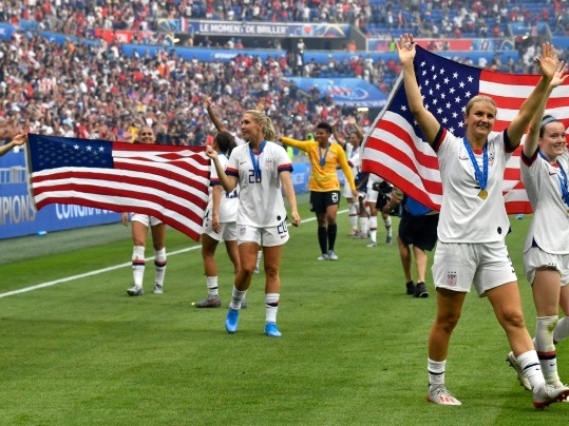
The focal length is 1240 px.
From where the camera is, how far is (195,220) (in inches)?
632

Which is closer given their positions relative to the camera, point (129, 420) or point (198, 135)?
point (129, 420)

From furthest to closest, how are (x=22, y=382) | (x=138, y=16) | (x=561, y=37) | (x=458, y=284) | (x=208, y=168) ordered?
(x=561, y=37), (x=138, y=16), (x=208, y=168), (x=22, y=382), (x=458, y=284)

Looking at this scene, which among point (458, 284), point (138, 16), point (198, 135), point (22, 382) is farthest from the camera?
point (138, 16)

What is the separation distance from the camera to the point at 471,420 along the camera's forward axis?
8.41 metres

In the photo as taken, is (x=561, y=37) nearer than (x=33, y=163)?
No

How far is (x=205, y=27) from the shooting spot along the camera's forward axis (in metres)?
73.7

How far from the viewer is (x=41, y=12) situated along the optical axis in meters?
55.1

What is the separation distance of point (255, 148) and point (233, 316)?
1782 millimetres

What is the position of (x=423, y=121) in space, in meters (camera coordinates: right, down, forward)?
(0.94, -0.61, 8.37)

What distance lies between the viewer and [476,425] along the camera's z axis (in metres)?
8.24

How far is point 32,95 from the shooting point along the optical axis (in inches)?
1680

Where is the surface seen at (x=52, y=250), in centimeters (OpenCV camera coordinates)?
(-453, 73, 2419)

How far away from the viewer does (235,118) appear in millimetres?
59902

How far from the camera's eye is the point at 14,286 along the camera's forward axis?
18008mm

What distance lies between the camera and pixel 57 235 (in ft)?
90.5

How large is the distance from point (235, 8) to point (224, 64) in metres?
10.7

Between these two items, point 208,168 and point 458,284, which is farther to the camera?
point 208,168

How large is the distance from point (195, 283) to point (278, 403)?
30.0 feet

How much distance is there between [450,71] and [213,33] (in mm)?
64314

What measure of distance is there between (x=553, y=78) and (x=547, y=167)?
0.97 m

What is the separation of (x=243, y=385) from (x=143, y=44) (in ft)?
178

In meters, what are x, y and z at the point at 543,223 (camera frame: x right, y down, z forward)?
(1.90, 0.07, 9.17)
